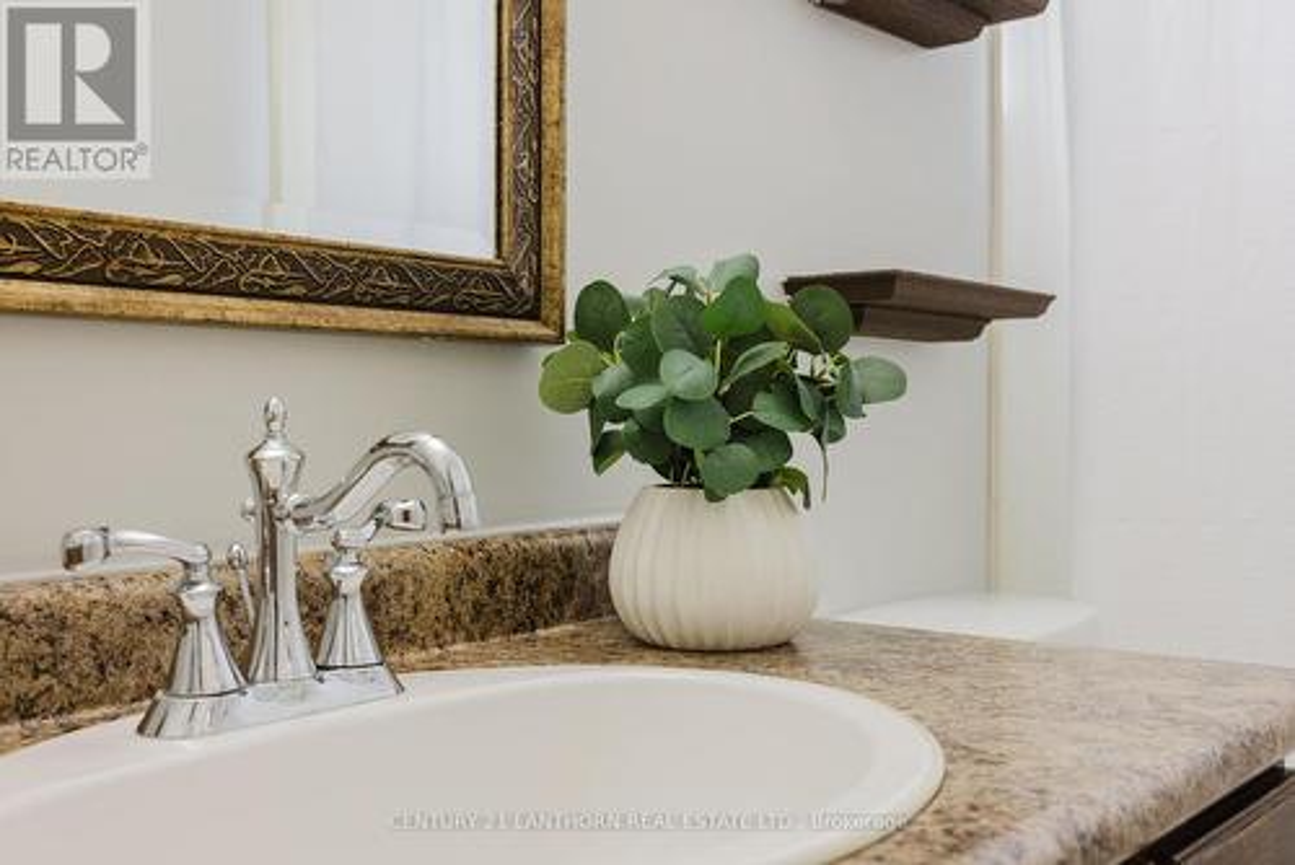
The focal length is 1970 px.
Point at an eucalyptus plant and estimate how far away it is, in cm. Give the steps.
Pixel: (713, 376)
Endpoints: (542, 371), (905, 387)
Size in pixels = √((905 − 542)² + (387 − 371)²) = 363 px
Real size ≈ 23.4 cm
Depth = focal length × real size / size in pixels = 1970 × 23.4 / 363 = 127.0 cm
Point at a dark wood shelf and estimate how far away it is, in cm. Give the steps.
Pixel: (925, 304)
Endpoints: (788, 293), (1045, 312)
Size in pixels = √((1045 − 788)² + (312 − 293)²) = 258 px
Real size ≈ 22.5 cm
Depth = focal length × real size / size in pixels = 1970 × 22.5 / 258 = 171.8 cm
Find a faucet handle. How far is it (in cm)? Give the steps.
Pixel: (192, 599)
Endpoints: (104, 527), (239, 690)
Size in pixels = √((239 − 104)² + (690 − 527)²) = 212 px
Real size ≈ 11.2 cm
Depth = focal length × real size / size in pixels = 1970 × 11.2 / 212 = 104.1 cm
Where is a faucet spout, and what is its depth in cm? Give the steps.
Pixel: (382, 475)
Endpoints: (291, 503), (467, 472)
Size in pixels = √((467 − 291)² + (503 − 472)²) = 179 px
Real size ≈ 9.7 cm
Depth = focal length × real size / size in pixels = 1970 × 9.7 / 179 = 106.8 cm
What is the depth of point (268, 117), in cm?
121.7
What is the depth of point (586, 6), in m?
1.439
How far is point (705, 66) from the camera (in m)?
1.557
